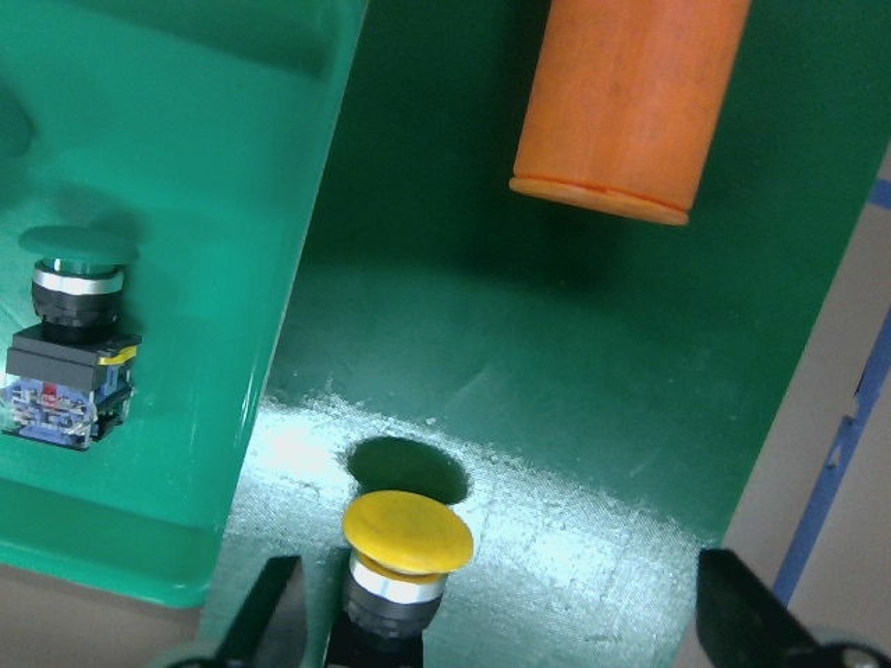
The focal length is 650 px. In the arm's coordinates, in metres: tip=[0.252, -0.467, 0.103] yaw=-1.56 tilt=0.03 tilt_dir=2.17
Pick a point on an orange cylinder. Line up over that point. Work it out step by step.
Orange cylinder: pixel (632, 75)
Spot straight below the gripper: (490, 505)
Error right in the picture: about 0.030 m
Error up in the picture: about 0.114 m
Picture right, in the arm's axes = (cos(yaw), sin(yaw)) = (cos(-1.56), sin(-1.56)) = (0.011, -1.000)
Picture up, in the arm's axes = (-sin(yaw), cos(yaw)) = (1.000, 0.011)
Move = error right * picture right + error up * picture up = 0.030 * (0.011, -1.000) + 0.114 * (1.000, 0.011) = (0.114, -0.029) m
Goal = tip + move = (0.252, -0.467) + (0.114, -0.029) = (0.366, -0.496) m
Length of the move = sqrt(0.114^2 + (-0.029)^2) = 0.118 m
Lined up before the move (within 0.02 m)? 0.118 >= 0.02, so no
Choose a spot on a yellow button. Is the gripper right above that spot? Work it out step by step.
Yellow button: pixel (412, 535)
Spot straight below the gripper: (490, 505)
Error right in the picture: about -0.022 m
Error up in the picture: about -0.001 m
Picture right, in the arm's axes = (cos(yaw), sin(yaw)) = (cos(-1.56), sin(-1.56)) = (0.011, -1.000)
Picture up, in the arm's axes = (-sin(yaw), cos(yaw)) = (1.000, 0.011)
Move = error right * picture right + error up * picture up = -0.022 * (0.011, -1.000) + (-0.001) * (1.000, 0.011) = (-0.001, 0.022) m
Goal = tip + move = (0.252, -0.467) + (-0.001, 0.022) = (0.251, -0.445) m
Length of the move = sqrt((-0.001)^2 + 0.022^2) = 0.022 m
Lined up (within 0.02 m)? 0.022 >= 0.02, so no
